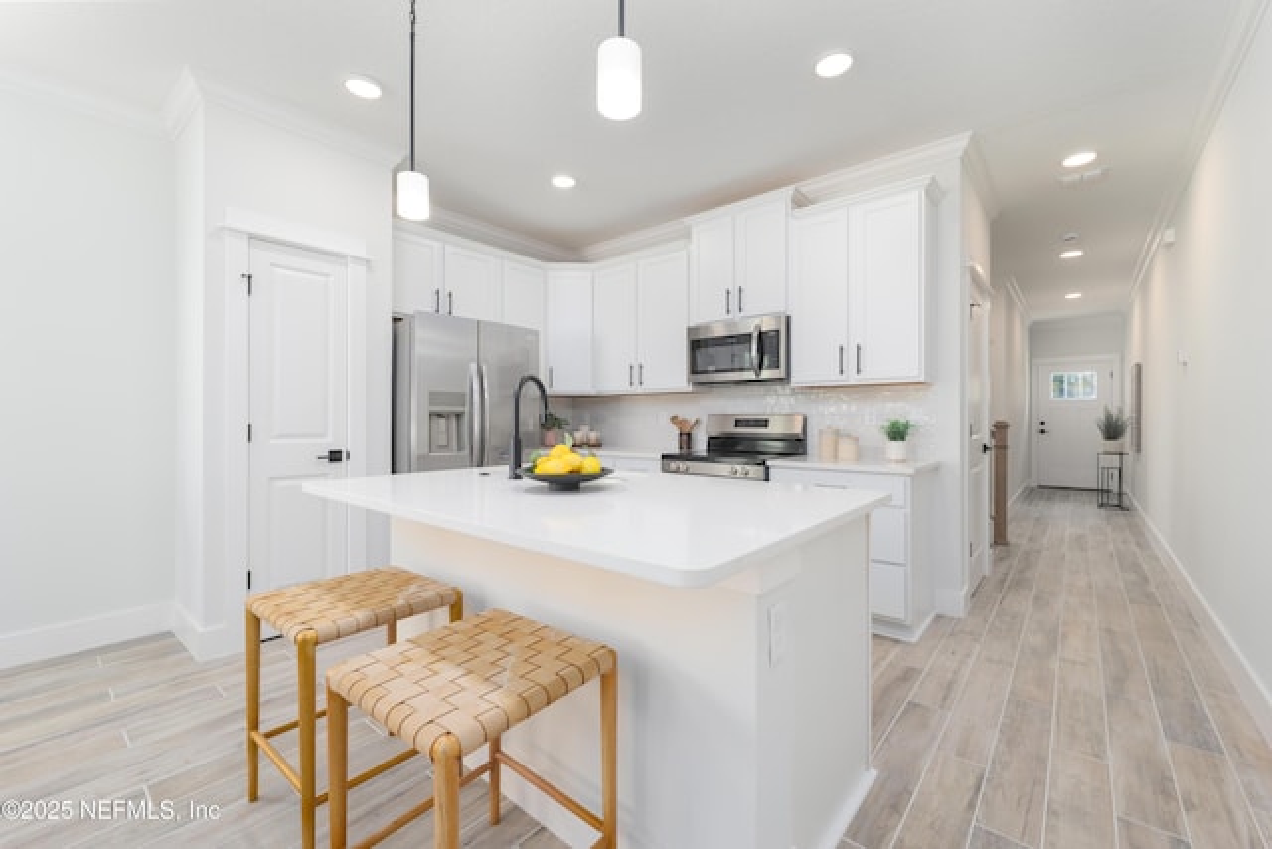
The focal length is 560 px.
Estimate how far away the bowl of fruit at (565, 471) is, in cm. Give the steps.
Edge pixels: (519, 475), (611, 470)
Actual span ~ 27.2 cm
Span in the image = sqrt((611 - 519)**2 + (475 - 470)**2) = 92 px
Distance = focal length * actual span / span in the image = 560 * 27.2 / 92 = 165.6 cm
